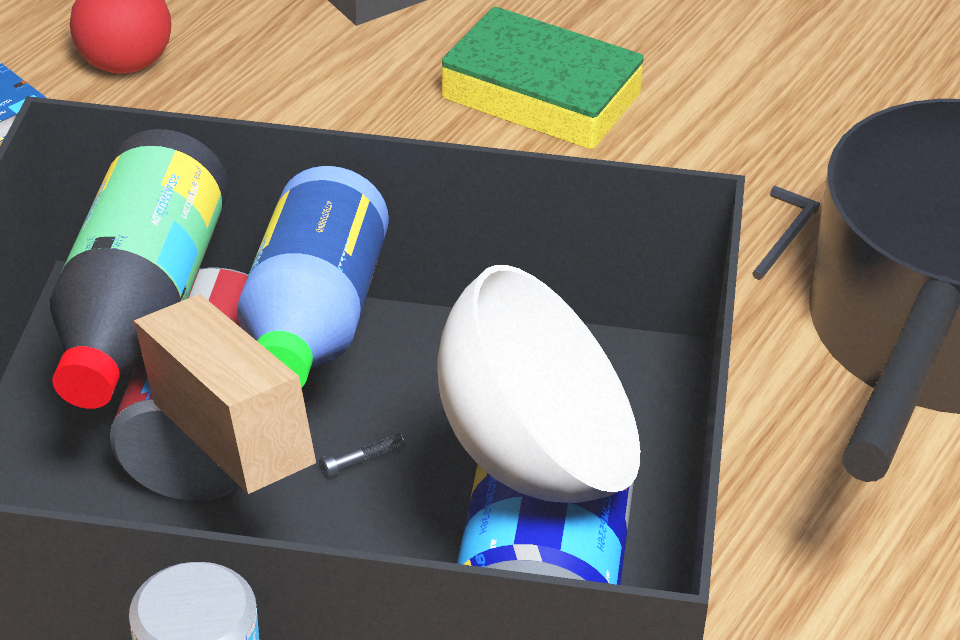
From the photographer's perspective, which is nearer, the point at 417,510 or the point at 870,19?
the point at 417,510

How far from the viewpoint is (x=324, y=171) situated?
1099 mm

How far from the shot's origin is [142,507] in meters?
1.060

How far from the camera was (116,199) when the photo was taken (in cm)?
105.0

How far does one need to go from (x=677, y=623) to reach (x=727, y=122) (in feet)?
1.702

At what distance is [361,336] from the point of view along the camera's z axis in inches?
45.68

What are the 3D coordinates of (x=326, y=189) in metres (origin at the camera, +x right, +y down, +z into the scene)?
(-0.082, -0.070, 1.083)

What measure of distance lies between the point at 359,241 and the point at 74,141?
0.623 ft

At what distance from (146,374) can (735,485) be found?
31.8 cm

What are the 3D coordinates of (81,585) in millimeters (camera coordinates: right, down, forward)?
(-183, 122, 927)

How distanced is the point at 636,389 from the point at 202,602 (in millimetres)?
361

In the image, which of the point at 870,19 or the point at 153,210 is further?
the point at 870,19

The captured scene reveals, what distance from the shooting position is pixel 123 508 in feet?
3.475

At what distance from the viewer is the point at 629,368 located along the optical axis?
114.6 cm

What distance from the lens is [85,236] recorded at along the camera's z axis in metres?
1.036

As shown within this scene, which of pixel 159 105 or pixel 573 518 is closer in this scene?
pixel 573 518

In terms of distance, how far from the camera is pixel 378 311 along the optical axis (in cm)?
117.6
